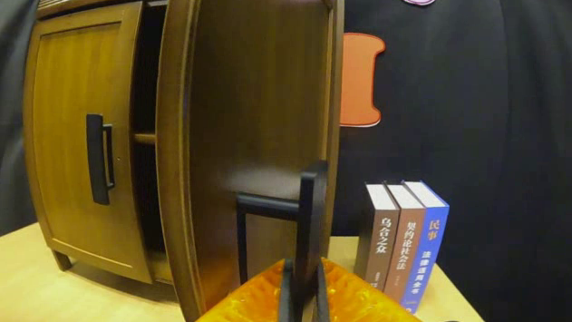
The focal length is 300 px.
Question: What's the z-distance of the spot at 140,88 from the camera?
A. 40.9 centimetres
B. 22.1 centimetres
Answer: A

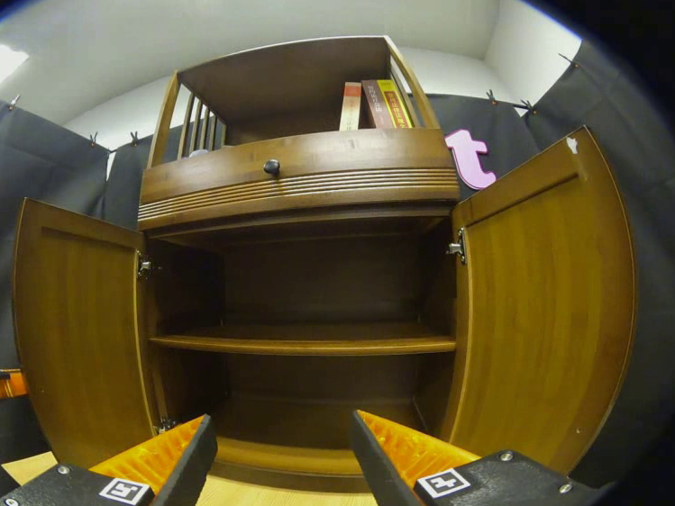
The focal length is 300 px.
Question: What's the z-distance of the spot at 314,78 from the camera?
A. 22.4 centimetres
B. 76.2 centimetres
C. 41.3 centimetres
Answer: B

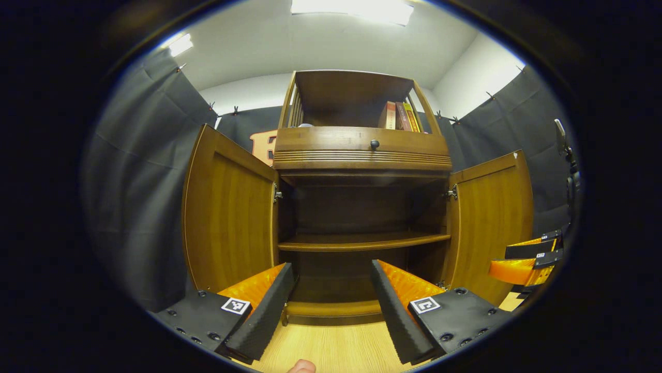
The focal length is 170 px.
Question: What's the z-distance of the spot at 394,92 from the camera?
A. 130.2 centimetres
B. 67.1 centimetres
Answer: B

